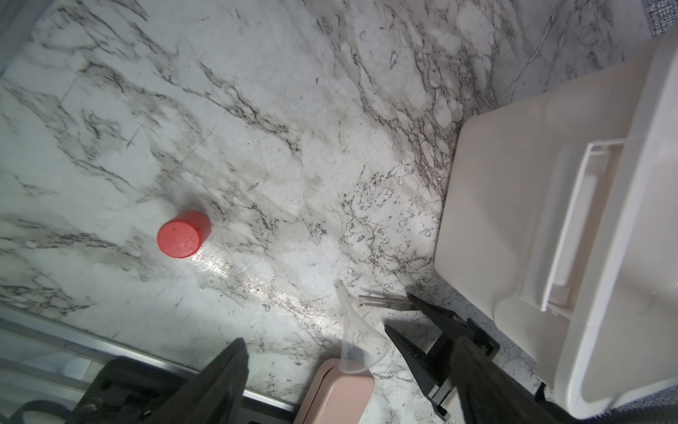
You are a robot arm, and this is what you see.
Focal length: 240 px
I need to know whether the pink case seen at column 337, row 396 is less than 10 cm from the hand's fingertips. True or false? false
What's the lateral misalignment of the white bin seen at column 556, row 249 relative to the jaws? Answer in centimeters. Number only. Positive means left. -12.3
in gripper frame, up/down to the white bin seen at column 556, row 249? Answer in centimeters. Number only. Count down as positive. -1.0
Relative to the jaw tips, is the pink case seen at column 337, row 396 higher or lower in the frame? lower
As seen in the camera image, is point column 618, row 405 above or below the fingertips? below
